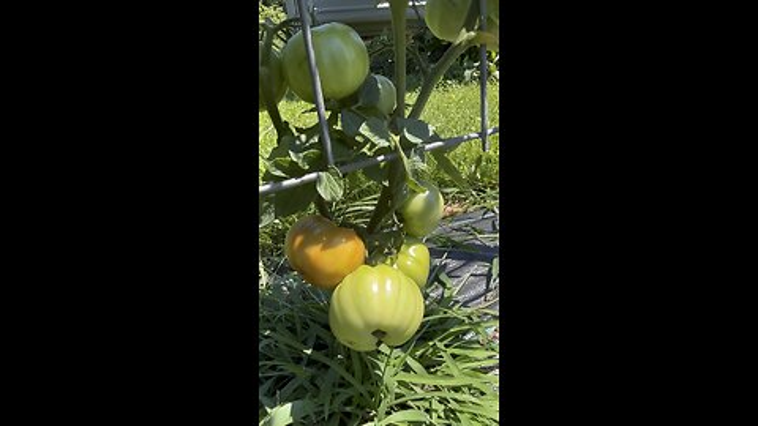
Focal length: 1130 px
### Guess how far the green tomato at (375,308) is from the lens. [inches]
38.4

### How far does pixel (387,325) lie from the point of view of this shot in inches?
38.8

### From the camera, how far is the orange ripening tomato at (322,251) in inches?
39.8

